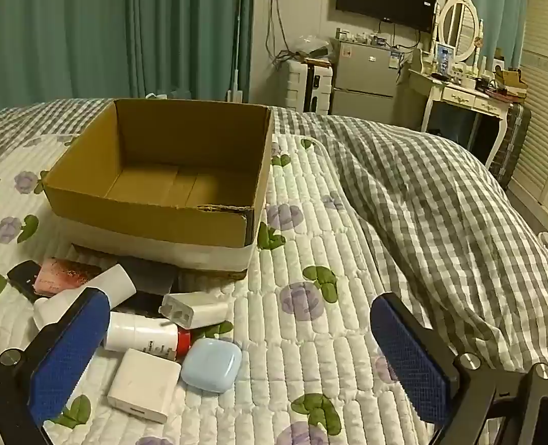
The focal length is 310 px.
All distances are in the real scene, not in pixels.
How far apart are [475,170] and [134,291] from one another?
17.90 inches

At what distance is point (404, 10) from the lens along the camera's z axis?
169.6 cm

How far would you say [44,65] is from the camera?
1.042 metres

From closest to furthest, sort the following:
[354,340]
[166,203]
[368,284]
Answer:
[354,340] → [368,284] → [166,203]

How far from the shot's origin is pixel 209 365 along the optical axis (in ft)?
0.798

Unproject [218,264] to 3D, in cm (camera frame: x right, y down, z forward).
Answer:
(-5.6, 4.3, 31.3)

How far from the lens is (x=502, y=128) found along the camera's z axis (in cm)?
176.5

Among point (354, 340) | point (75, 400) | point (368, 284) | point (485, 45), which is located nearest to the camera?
point (75, 400)

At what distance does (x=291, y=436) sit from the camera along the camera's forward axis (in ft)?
0.682

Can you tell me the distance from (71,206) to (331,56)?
180.7 centimetres

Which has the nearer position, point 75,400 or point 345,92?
point 75,400

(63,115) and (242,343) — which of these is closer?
(242,343)

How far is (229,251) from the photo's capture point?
11.76 inches

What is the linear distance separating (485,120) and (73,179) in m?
2.641

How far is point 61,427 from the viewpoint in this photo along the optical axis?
168mm

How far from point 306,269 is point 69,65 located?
5.495ft

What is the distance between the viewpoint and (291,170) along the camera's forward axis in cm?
47.2

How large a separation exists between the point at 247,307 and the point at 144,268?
113 millimetres

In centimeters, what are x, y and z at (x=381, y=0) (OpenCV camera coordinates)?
(79.2, -149.5, 167.1)

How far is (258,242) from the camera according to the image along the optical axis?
1.229ft

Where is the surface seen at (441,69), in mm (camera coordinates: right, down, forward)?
(1148, -981, 1693)

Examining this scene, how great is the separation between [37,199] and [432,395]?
48.8 centimetres

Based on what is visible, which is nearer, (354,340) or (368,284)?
(354,340)
